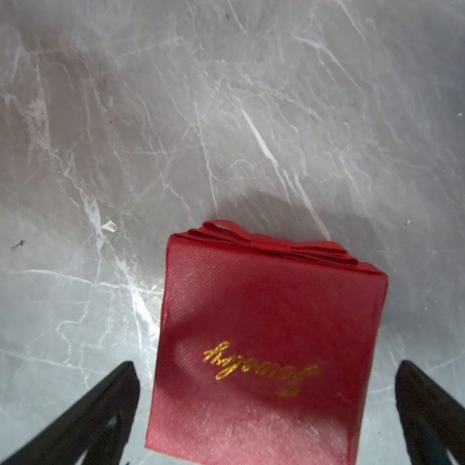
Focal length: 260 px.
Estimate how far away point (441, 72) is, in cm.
12.2
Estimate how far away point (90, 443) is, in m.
0.072
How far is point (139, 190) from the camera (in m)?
0.138
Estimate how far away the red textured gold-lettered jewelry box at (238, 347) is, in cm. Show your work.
True span ≈ 8.2 cm
Endpoints: (160, 333), (369, 371)
Span in the image = √((369 - 160)² + (371 - 333)²) = 212 px
Distance = focal length · true span / span in the image = 260 · 8.2 / 212 = 10.1 cm
